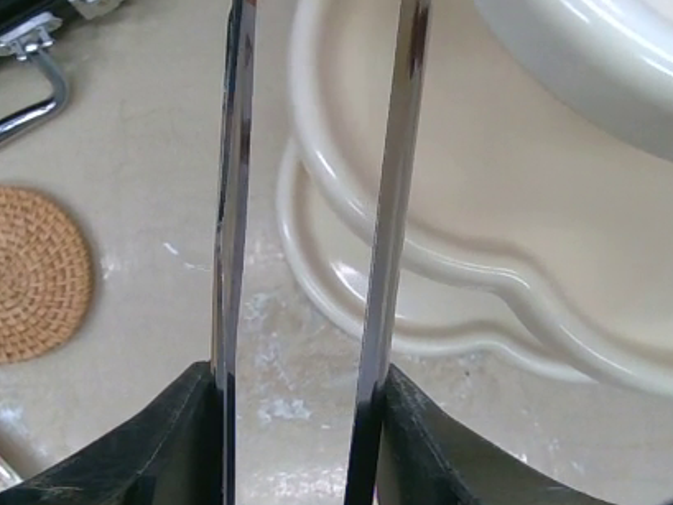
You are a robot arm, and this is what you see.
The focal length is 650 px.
Q: Camera-wise, the surface at 371,170 or the surface at 61,405, which is closer?
A: surface at 371,170
Q: between the surface at 575,216 and the surface at 76,296 which is further from camera
A: surface at 76,296
Q: Determine whether the surface at 324,111 is positioned farther from the camera than the surface at 188,66. Yes or no?
A: no
Q: I'd like the distance from the camera to the surface at 139,247. Answer in mm. Number only.
A: 356
